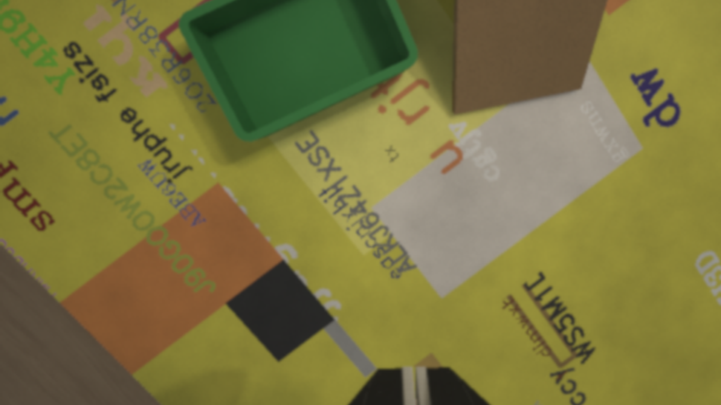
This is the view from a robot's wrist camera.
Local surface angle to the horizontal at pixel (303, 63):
0 deg
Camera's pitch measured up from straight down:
12 deg
